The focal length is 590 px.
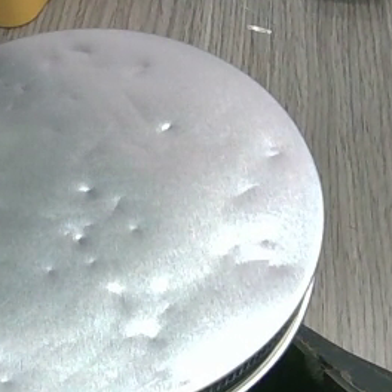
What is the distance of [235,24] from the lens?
22.6 centimetres

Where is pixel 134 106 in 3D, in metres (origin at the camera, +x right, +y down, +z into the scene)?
(-0.012, -0.016, 0.108)

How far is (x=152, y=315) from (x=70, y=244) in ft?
0.058

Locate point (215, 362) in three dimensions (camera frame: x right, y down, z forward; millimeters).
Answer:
(3, 24, 82)

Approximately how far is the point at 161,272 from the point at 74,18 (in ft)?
0.522

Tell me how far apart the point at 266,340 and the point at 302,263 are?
0.014 meters

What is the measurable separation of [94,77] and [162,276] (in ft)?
0.145

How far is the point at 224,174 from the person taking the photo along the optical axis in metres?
0.101

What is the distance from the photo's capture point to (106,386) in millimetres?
79

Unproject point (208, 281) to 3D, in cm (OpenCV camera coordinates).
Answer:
(0.2, 1.3, 9.0)

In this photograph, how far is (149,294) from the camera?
0.286 feet

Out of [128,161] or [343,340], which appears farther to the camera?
[343,340]

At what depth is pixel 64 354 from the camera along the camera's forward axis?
0.080 metres

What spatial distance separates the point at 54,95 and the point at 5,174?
0.020m

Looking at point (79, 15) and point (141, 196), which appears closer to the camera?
point (141, 196)

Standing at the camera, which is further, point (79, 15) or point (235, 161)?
point (79, 15)

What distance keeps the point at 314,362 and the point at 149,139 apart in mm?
49

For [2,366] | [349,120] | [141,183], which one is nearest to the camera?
[2,366]

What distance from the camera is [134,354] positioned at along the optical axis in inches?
3.22

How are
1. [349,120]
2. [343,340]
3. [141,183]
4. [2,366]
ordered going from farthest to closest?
[349,120], [343,340], [141,183], [2,366]

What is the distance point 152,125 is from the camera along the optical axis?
0.348ft

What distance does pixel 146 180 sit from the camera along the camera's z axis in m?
0.099

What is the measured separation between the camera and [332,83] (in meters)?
0.213
